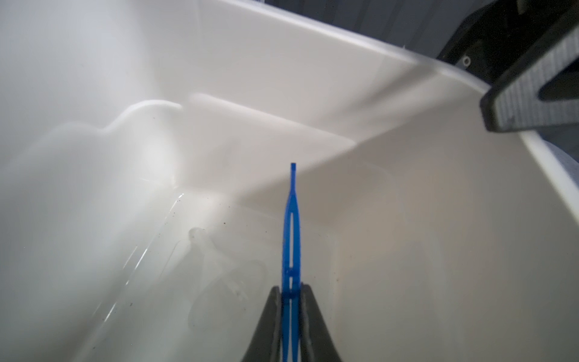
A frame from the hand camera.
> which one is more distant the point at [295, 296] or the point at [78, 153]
the point at [78, 153]
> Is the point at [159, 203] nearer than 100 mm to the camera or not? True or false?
false
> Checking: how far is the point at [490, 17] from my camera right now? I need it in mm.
126 mm
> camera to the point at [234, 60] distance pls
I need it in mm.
123 mm
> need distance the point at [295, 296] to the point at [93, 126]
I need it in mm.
144 mm
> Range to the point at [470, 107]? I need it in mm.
109 mm
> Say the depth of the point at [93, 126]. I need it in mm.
119 mm
